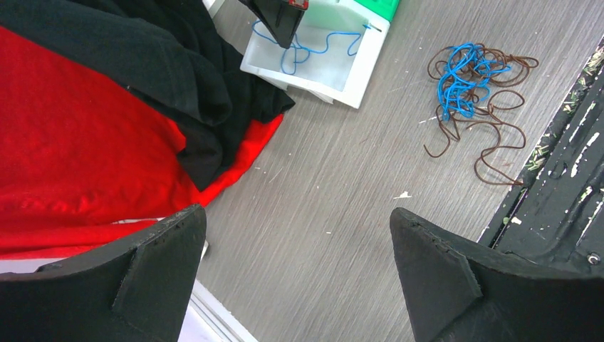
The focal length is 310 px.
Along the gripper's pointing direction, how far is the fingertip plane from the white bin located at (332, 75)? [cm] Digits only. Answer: 33.1
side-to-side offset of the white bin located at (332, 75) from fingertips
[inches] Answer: right: 1.9
